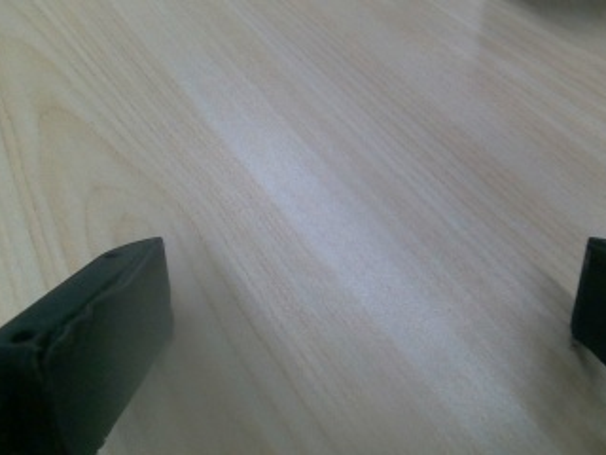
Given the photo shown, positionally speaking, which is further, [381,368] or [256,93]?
[256,93]

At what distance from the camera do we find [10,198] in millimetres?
120

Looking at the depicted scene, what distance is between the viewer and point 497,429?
8.4 centimetres

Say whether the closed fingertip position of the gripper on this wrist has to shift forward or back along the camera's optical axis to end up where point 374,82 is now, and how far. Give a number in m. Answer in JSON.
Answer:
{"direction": "forward", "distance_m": 0.019}

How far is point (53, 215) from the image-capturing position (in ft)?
0.382

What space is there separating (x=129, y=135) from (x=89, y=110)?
0.058ft

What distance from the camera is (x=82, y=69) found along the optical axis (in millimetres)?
142

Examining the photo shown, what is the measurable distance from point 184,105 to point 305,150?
1.67 inches

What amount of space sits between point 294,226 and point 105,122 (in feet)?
0.228

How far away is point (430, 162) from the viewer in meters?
0.115

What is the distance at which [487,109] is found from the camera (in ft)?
0.401

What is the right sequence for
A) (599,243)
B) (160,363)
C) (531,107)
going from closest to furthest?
(599,243)
(160,363)
(531,107)

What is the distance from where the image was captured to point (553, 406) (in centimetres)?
8.4

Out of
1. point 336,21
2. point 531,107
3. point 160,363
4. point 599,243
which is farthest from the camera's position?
point 336,21

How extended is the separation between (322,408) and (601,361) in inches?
2.32

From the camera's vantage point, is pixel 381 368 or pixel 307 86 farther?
pixel 307 86

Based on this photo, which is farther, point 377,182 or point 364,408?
point 377,182

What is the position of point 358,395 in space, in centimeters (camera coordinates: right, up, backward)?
(1.2, -3.7, -8.9)

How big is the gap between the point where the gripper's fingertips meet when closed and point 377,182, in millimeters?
19

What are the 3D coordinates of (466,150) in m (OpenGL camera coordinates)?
(0.048, 0.022, -0.116)

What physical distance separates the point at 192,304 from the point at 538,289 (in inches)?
3.32

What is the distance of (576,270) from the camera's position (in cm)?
9.7

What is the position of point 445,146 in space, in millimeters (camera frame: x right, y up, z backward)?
(42, 23, -117)

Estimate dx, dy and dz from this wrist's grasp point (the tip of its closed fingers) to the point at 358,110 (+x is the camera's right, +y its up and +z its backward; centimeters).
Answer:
(0.0, 4.2, -1.4)

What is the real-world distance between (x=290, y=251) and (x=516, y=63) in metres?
0.098

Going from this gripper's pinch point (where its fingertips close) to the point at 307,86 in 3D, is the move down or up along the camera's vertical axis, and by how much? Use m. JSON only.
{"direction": "up", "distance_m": 0.051}

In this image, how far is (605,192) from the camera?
0.349 feet
